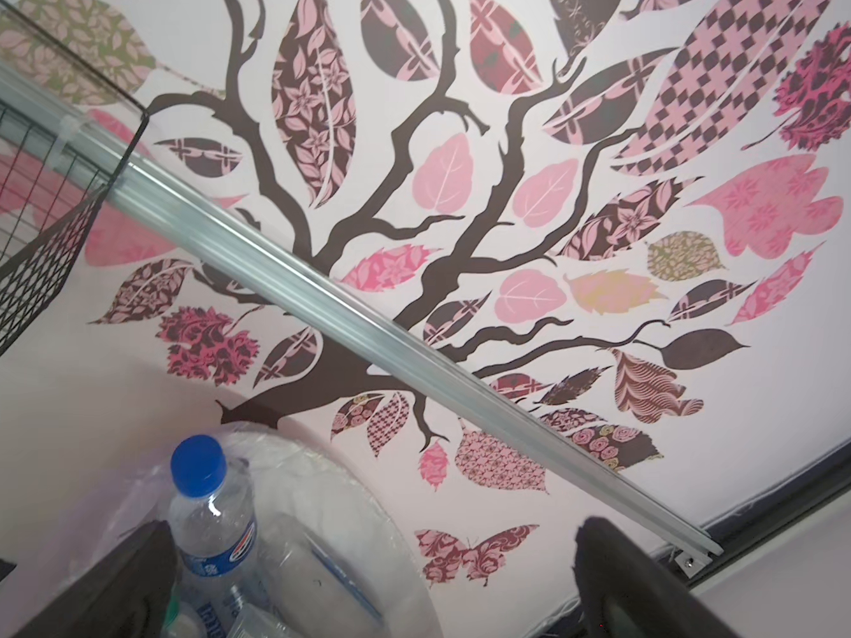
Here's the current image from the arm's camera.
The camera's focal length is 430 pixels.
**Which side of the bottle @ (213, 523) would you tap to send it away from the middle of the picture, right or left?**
right

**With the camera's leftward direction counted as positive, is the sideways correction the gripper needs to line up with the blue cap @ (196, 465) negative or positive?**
positive

